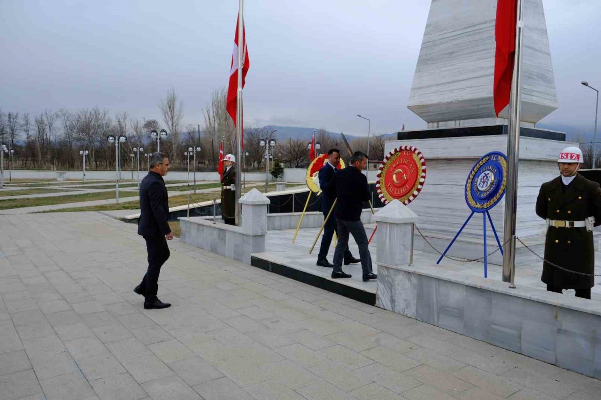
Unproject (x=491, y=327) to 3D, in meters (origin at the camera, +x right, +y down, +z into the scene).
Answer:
(1.93, 1.29, 4.46)

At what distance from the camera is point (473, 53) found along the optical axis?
827 cm

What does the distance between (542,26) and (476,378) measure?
724cm

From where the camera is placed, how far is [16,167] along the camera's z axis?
2547 inches

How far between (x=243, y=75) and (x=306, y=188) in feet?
39.4

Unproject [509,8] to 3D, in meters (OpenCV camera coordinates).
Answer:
(2.40, -2.21, 5.09)

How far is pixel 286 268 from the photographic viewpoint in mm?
7305

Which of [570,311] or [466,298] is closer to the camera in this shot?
[570,311]

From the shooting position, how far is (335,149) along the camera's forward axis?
7512 millimetres

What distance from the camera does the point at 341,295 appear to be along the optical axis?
6250mm

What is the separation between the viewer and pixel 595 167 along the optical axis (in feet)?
113

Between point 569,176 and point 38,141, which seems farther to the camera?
point 38,141

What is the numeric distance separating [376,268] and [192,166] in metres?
54.7

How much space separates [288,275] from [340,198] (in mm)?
1754

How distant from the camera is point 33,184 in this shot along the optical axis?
3994 cm

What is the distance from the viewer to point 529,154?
7.71 metres

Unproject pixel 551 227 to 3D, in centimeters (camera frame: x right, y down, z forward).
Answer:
(262, 29, 462)

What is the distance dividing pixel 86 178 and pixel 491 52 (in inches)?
2060

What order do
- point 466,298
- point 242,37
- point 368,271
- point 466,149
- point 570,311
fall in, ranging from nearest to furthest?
point 570,311
point 466,298
point 368,271
point 466,149
point 242,37

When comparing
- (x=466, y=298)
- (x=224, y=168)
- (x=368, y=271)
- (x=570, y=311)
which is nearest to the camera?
(x=570, y=311)

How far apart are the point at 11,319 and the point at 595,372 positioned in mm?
5960

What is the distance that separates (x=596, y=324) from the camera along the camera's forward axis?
368 cm
